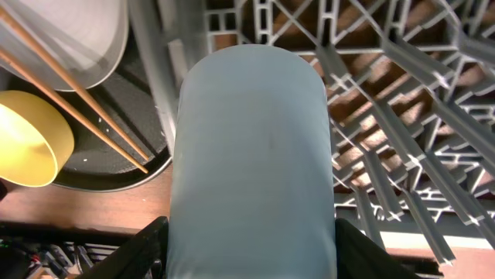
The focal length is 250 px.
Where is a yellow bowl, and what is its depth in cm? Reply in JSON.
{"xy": [40, 152], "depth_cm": 33.4}
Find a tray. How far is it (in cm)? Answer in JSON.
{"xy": [97, 170], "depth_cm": 34.7}
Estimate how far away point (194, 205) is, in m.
0.078
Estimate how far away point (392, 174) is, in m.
0.260
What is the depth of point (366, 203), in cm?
27.0
